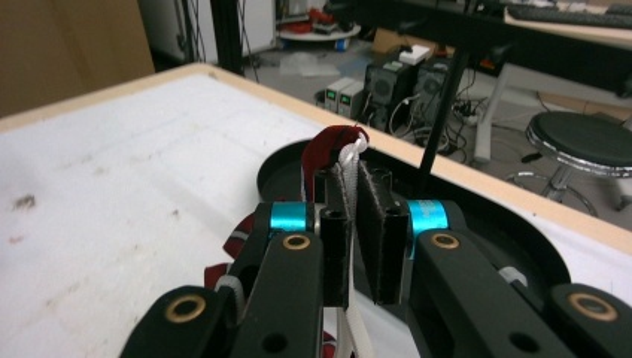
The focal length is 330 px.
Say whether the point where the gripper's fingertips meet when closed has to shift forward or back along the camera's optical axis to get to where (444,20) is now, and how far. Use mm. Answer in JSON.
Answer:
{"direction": "forward", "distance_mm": 125}

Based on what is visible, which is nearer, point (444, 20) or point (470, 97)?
point (444, 20)

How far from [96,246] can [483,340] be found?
0.334m

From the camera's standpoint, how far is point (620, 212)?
134.8 centimetres

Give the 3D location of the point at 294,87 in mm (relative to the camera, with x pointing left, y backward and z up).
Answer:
(140, -2142, 603)

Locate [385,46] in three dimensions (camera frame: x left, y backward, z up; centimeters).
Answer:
(-53.3, -246.9, 100.5)

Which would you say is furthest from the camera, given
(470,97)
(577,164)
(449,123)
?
(470,97)

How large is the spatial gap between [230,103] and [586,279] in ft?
1.629

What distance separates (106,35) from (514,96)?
8.210 ft

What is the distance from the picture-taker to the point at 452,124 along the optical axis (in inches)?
72.96

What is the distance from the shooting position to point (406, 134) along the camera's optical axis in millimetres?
1704

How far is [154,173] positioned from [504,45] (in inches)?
14.36

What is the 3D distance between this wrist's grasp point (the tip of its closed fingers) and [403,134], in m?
1.672

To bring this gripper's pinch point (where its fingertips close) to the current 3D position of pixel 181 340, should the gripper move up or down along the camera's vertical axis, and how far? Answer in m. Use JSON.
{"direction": "down", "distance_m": 0.017}

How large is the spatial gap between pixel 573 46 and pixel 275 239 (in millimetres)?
230

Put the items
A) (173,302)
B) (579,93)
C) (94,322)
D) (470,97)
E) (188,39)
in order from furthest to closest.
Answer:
(470,97), (579,93), (188,39), (94,322), (173,302)

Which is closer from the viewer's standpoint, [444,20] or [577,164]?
[444,20]

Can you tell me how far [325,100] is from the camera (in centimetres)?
183.9

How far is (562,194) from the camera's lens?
3.921ft

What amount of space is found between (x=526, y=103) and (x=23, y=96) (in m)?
2.803

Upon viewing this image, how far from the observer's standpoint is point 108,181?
14.31 inches

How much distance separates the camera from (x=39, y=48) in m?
1.409

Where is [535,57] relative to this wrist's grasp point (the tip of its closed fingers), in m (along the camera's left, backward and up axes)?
(-0.136, -0.099, 0.086)

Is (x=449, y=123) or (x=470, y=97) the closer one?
(x=449, y=123)

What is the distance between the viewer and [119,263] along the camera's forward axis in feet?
0.913

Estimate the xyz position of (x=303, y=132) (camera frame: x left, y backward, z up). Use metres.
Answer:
(0.017, -0.459, 0.066)

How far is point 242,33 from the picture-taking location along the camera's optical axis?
136.9 centimetres
